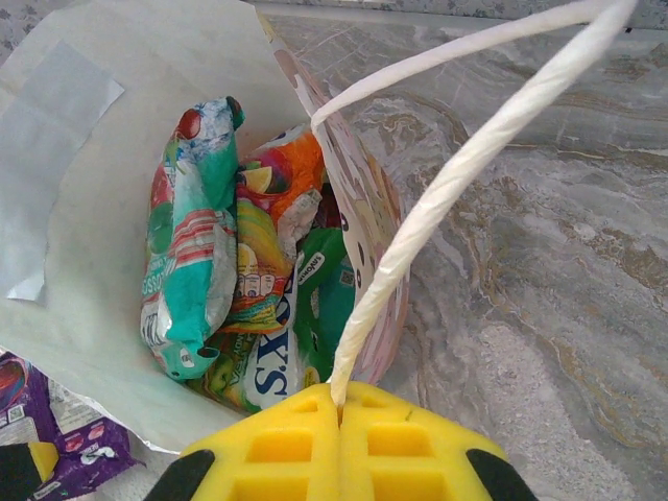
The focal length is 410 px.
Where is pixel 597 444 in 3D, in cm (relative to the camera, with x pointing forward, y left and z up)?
(29.0, -18.9, -13.9)

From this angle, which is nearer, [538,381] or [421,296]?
[538,381]

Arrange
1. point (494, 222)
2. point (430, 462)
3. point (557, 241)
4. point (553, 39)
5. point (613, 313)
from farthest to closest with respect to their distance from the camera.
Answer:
point (553, 39) > point (494, 222) > point (557, 241) > point (613, 313) > point (430, 462)

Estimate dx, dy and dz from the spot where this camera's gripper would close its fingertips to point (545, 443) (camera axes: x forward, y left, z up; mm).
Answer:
(207, -155, -108)

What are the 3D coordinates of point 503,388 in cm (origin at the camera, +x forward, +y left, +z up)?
(32.1, -13.3, -10.9)

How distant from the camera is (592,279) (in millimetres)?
323

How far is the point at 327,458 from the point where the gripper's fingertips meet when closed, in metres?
0.032

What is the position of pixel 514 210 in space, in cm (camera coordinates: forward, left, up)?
(36.0, -15.8, 3.6)

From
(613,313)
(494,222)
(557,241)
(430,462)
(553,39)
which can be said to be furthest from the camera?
(553,39)

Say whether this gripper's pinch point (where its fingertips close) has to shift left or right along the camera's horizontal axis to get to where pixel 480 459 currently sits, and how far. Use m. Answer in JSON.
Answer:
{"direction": "right", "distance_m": 0.021}

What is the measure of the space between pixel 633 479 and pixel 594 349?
8.8 cm

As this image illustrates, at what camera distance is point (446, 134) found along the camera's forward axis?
40.4cm

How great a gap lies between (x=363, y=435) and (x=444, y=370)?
11.50 inches

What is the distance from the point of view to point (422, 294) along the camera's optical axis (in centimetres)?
36.4

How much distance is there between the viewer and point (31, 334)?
0.215 meters

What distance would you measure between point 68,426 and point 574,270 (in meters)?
0.477

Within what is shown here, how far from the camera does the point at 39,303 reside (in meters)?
0.225

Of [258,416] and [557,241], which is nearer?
[258,416]

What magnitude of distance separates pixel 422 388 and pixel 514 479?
0.301 metres

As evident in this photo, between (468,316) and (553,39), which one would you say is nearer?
(468,316)

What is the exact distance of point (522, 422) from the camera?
31.0 centimetres

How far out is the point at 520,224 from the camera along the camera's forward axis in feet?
1.162

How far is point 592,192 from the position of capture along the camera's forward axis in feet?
1.124

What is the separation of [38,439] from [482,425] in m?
0.399

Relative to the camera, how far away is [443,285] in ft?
1.184

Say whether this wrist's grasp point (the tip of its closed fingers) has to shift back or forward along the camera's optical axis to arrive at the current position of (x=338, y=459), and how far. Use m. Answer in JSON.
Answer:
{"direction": "back", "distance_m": 0.032}
